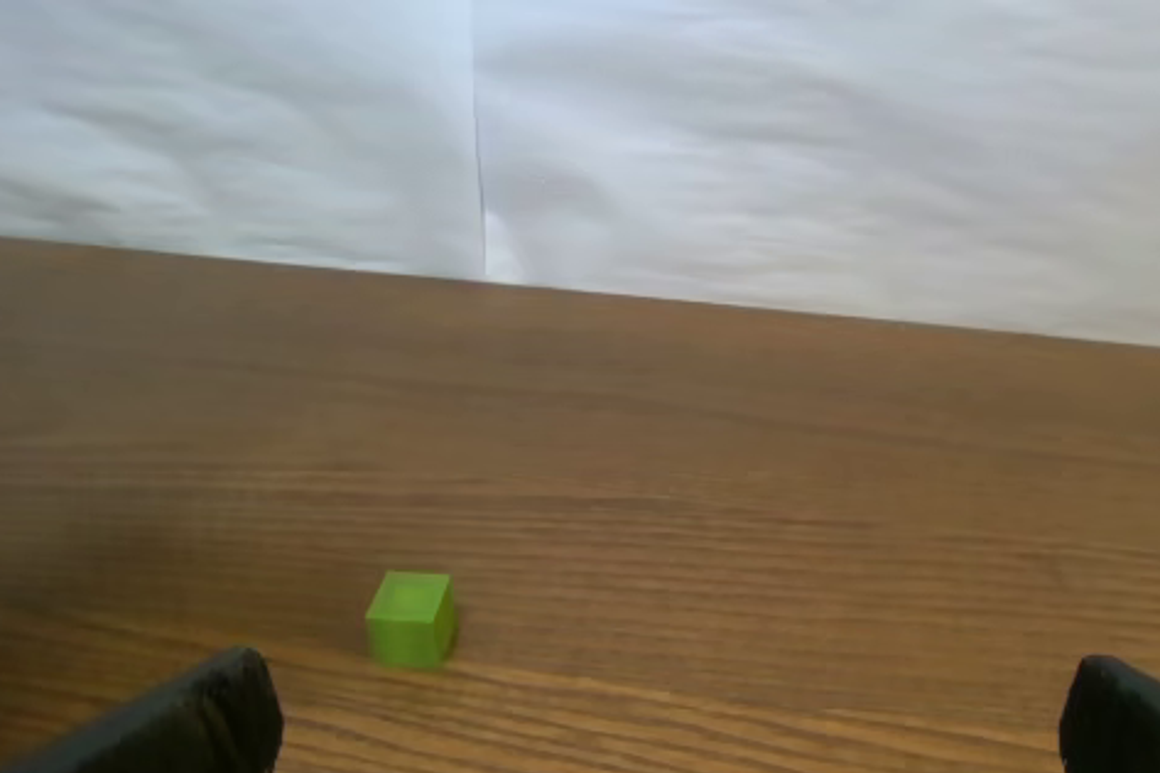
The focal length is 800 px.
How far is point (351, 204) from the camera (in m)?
0.630
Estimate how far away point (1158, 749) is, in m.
0.079
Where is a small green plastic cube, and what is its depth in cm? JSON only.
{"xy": [410, 617], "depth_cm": 30.6}
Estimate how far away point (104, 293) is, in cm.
59.7
